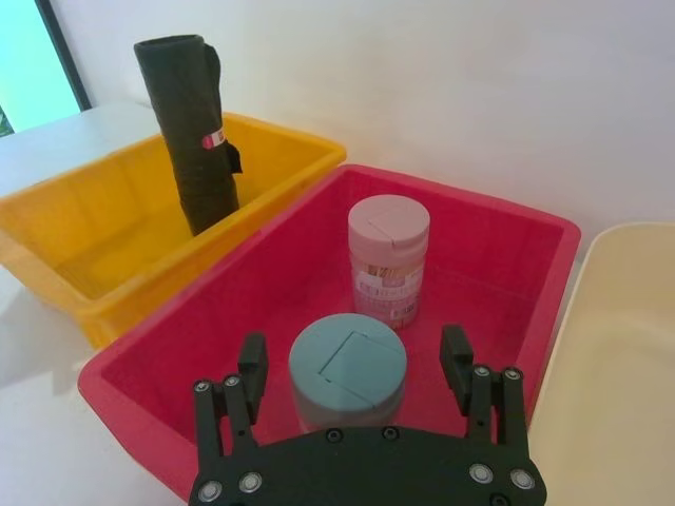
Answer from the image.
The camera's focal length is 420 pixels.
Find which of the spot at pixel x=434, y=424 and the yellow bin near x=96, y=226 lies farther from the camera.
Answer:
Of the spot at pixel x=434, y=424 and the yellow bin near x=96, y=226, the one farther from the camera is the yellow bin near x=96, y=226.
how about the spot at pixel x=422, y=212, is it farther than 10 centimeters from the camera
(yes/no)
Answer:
yes
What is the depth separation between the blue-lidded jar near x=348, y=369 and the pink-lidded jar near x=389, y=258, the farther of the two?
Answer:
The extra depth of the pink-lidded jar near x=389, y=258 over the blue-lidded jar near x=348, y=369 is 7.2 centimeters.
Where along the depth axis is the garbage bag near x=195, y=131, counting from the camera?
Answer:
The garbage bag near x=195, y=131 is at a depth of 30.8 centimeters.
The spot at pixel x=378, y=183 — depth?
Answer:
Looking through the camera, the spot at pixel x=378, y=183 is about 31.5 centimeters away.
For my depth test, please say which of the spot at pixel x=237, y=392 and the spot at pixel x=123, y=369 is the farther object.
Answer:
Measured from the camera, the farther of the spot at pixel x=237, y=392 and the spot at pixel x=123, y=369 is the spot at pixel x=123, y=369.
